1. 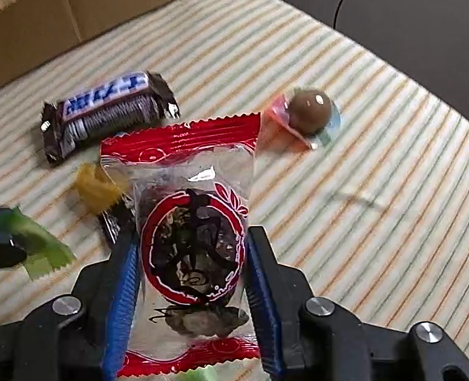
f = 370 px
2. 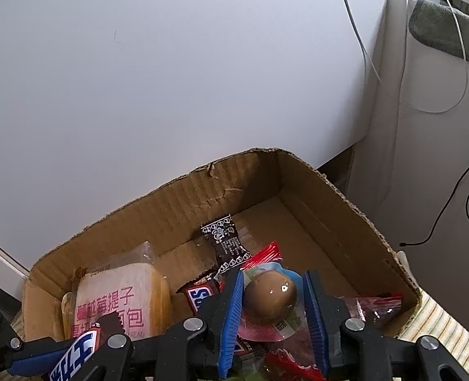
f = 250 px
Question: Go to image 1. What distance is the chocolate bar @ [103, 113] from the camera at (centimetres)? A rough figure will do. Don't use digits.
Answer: Nineteen centimetres.

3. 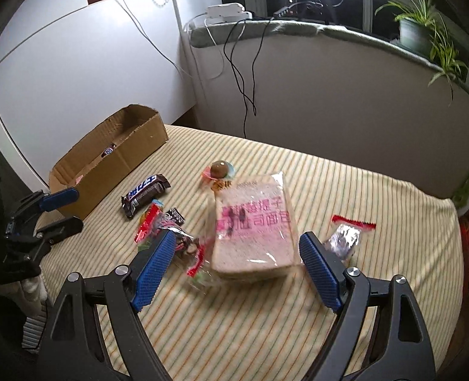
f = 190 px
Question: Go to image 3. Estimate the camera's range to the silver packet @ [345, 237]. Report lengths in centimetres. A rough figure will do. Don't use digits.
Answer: Fifteen centimetres.

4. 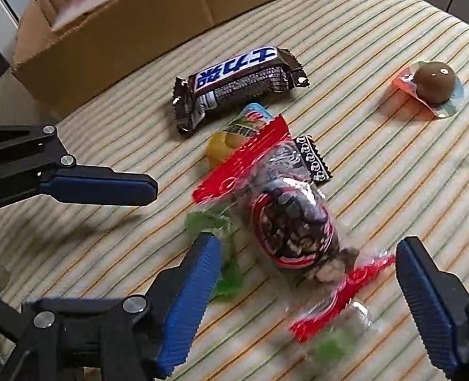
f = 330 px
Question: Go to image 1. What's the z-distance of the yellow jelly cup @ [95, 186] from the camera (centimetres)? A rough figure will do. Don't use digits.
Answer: Eighteen centimetres.

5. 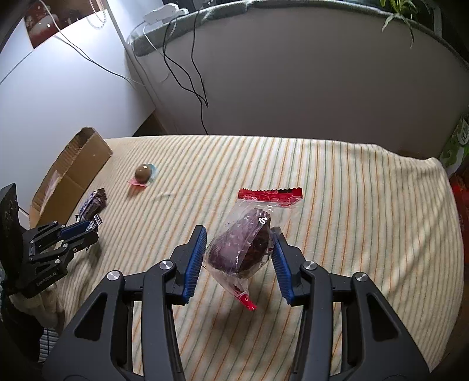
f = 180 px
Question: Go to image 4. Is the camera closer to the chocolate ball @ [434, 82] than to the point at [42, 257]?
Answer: Yep.

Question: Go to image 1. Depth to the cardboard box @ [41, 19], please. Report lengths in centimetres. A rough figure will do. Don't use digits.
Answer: Twenty centimetres.

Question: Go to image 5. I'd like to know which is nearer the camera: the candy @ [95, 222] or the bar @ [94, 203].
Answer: The candy.

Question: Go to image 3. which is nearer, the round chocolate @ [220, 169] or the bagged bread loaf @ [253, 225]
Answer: The bagged bread loaf.

